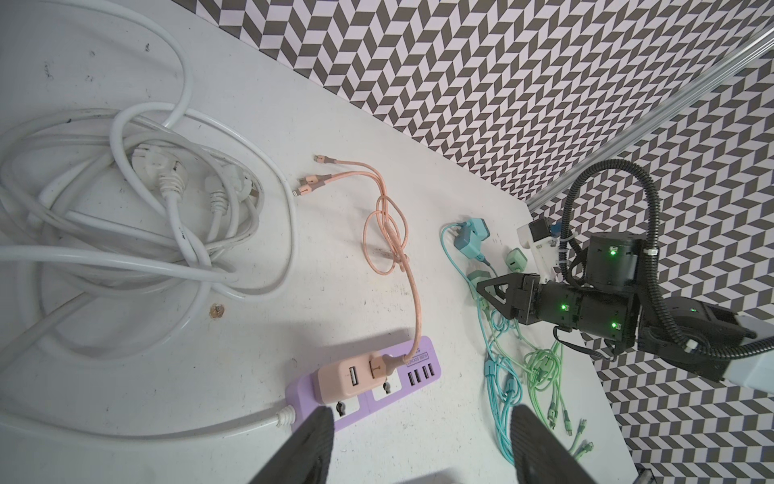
Where is the peach cube adapter at (x=343, y=375) left-right relative to the gripper fingers, and how far (cm)?
=> That's 5.3 centimetres to the left.
Tool tip moves 20 centimetres along its heading. Still short of the peach cube adapter at (x=343, y=375) afterwards? (Y/N)
=> N
